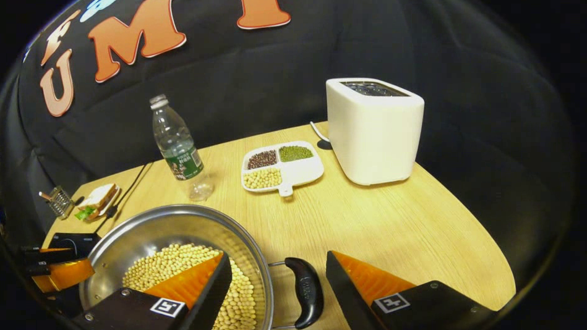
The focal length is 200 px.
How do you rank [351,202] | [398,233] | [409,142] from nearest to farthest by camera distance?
[398,233] < [409,142] < [351,202]

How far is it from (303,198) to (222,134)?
41.3cm

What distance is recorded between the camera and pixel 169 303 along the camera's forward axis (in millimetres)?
57

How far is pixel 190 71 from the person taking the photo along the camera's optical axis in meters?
0.468

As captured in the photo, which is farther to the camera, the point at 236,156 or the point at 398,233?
the point at 236,156

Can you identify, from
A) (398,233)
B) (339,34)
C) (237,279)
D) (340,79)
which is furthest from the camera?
(339,34)

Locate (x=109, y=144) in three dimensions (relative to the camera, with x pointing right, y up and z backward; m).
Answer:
(-0.683, 0.096, -0.497)

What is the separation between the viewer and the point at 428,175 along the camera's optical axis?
0.320m

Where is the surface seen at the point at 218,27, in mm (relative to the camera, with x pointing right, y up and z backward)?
(-203, 463, -411)

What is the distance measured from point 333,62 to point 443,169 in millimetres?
605

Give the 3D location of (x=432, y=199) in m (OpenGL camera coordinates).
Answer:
(0.238, -0.063, -0.269)

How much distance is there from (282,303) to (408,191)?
0.889ft

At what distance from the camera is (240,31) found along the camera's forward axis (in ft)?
1.438

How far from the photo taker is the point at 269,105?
23.32 inches

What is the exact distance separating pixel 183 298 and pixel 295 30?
0.686 meters

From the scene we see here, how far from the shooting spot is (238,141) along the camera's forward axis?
1.812 ft

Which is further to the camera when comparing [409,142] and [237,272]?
[409,142]

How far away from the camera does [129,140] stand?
0.517m

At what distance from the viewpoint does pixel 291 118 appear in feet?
2.073

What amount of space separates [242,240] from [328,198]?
0.175 meters

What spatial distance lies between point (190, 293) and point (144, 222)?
20.3 centimetres

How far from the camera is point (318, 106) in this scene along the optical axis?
2.073 feet

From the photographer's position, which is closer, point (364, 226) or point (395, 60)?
point (364, 226)
